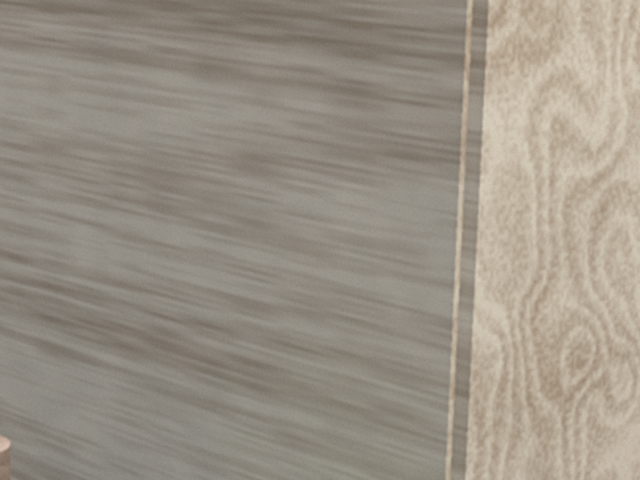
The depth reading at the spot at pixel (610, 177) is 85.3 cm.
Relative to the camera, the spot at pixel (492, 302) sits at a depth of 80.0 cm.
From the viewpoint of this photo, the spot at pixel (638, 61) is 85.4 cm away.
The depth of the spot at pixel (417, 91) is 79.1 cm.
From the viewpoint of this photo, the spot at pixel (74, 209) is 97.0 cm away.
